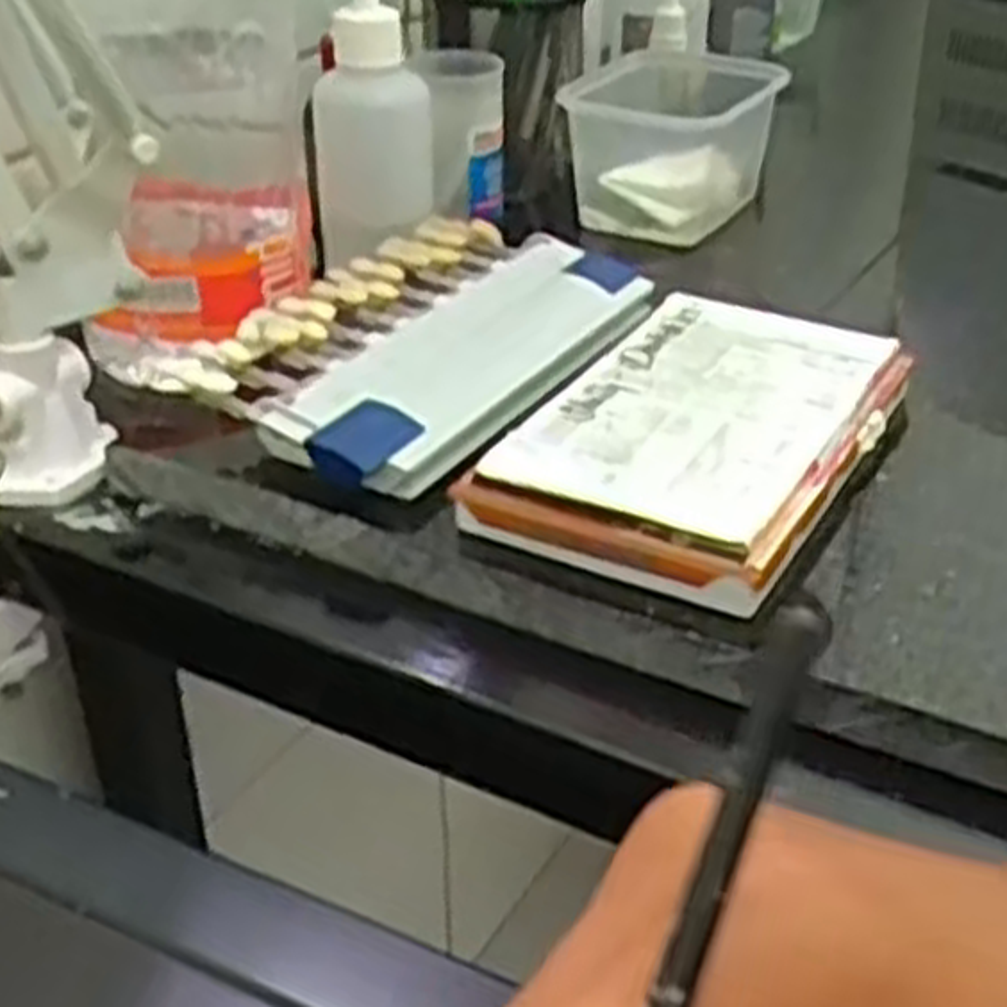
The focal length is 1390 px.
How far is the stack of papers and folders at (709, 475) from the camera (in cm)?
43.8
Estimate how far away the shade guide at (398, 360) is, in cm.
48.1
